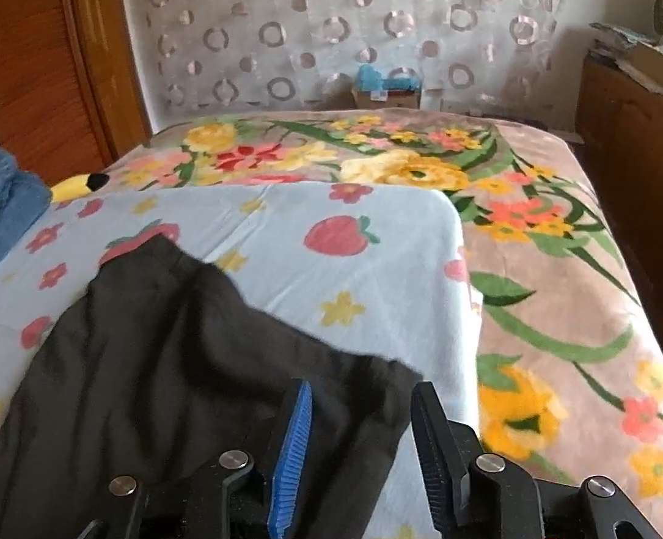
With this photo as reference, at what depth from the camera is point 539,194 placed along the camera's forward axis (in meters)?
0.776

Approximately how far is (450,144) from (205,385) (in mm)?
1019

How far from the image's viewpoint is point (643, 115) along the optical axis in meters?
0.966

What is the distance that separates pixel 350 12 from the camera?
1.523 meters

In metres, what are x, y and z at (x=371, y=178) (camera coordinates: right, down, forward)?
(0.095, -0.220, 0.886)

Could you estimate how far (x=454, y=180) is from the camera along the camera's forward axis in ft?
2.789

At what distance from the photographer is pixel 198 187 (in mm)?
348

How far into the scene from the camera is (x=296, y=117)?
4.033 feet

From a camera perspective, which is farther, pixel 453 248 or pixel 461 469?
pixel 453 248

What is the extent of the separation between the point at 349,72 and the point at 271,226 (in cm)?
175.1

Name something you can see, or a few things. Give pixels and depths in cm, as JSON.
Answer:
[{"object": "floral blanket", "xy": [523, 255], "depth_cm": 61.6}]

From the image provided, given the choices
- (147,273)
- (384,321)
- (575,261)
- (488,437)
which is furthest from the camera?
(575,261)

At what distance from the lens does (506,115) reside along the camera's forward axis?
164.5 cm

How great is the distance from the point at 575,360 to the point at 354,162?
2.364 feet

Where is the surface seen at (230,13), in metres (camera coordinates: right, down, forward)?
(-0.543, -1.326, 1.577)

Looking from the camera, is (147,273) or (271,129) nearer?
(147,273)

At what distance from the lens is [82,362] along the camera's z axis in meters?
0.176

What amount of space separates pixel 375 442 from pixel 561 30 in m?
1.997
